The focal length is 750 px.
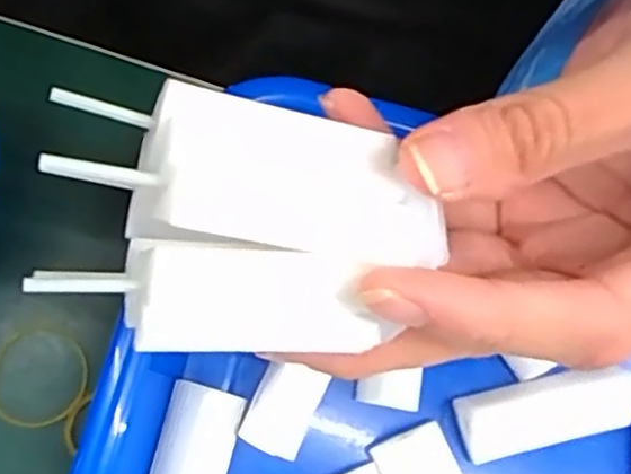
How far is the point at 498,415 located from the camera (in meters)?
0.213

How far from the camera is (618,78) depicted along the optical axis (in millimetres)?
143

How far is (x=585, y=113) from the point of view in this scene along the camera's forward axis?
143 millimetres

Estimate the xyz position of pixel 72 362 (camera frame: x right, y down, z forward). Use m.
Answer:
(-0.074, 0.038, 0.218)

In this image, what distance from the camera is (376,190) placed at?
14.3cm

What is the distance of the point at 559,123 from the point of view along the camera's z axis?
0.466 ft

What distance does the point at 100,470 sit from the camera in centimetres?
18.4

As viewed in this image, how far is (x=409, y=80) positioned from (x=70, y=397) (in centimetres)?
15.2

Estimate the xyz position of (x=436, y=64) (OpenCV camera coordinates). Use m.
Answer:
(0.037, -0.056, 0.252)

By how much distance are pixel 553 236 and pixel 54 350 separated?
14.2cm

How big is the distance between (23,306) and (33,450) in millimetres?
44

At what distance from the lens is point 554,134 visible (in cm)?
14.2

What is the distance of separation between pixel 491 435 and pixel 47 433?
0.127 meters

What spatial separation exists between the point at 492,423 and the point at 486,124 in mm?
102

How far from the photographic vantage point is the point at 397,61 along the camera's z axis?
0.257 metres

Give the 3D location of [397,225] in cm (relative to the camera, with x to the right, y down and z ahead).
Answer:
(1.4, -0.2, 14.1)

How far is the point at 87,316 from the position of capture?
8.74 inches
